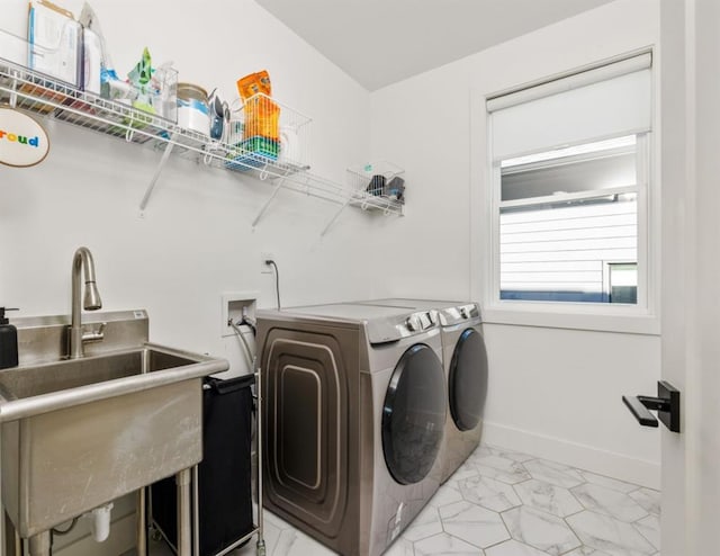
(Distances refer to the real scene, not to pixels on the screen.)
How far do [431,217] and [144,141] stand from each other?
186 cm

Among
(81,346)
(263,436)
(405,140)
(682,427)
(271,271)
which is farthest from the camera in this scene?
(405,140)

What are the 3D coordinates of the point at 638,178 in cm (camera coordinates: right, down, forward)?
(160, -57, 203)

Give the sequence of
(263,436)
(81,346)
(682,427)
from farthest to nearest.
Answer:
1. (263,436)
2. (81,346)
3. (682,427)

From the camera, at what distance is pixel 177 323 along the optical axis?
160 centimetres

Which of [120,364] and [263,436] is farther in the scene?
[263,436]

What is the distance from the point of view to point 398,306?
1985 mm

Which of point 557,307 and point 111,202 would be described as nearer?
point 111,202

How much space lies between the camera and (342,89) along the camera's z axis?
2.66m

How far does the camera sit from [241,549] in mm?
1445

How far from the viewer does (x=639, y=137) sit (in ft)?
6.65

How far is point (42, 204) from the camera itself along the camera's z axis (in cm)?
124

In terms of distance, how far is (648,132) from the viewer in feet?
6.41

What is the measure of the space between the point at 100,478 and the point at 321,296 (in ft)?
5.37

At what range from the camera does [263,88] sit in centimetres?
167

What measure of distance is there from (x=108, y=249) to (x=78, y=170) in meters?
0.31

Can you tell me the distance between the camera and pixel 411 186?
9.00ft

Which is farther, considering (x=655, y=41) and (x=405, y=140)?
(x=405, y=140)

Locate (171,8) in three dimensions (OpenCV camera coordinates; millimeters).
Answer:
(-850, -1215, 1589)

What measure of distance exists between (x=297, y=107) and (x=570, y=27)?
1.73 meters

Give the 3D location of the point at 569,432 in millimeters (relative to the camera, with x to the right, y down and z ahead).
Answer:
(1277, 941, 2145)

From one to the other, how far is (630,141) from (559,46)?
719mm

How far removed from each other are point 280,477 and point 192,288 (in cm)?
97
